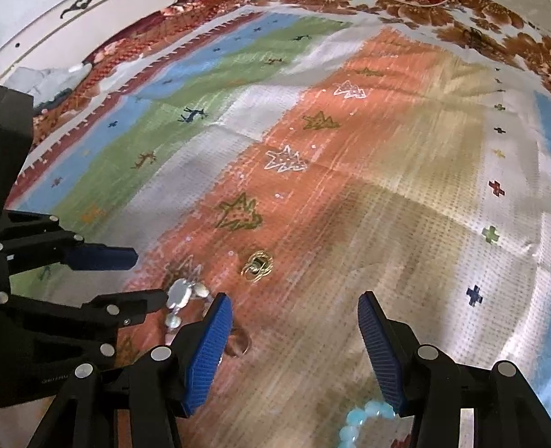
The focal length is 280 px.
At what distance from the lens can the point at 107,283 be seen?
20.1 centimetres

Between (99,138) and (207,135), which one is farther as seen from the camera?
(99,138)

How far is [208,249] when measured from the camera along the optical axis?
0.692ft

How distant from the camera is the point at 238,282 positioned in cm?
19.4

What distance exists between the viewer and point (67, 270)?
21.0 cm

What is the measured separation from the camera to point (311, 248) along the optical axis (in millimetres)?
201

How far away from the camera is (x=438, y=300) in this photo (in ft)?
0.537

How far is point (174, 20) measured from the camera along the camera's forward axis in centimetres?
59.5

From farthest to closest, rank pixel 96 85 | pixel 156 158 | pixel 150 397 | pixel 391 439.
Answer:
pixel 96 85
pixel 156 158
pixel 391 439
pixel 150 397

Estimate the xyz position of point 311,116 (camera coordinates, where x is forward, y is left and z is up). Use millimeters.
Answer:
(285, -37, 117)

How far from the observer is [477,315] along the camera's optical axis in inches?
5.96

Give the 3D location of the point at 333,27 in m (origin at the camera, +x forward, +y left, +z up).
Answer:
(0.434, -0.101, 0.382)

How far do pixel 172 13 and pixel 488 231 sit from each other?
0.937m

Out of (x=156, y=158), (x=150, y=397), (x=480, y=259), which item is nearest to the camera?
(x=150, y=397)

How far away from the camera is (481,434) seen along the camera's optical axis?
4.2 cm

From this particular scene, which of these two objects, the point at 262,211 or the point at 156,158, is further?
the point at 156,158

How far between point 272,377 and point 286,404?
0.065 feet

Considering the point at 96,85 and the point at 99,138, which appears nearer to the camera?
the point at 99,138

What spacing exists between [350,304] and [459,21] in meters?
0.716

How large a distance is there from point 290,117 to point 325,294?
19.6 centimetres

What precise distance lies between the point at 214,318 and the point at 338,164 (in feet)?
0.609

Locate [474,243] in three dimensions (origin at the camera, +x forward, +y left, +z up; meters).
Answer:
(0.179, -0.156, -0.014)

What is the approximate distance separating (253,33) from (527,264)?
562mm
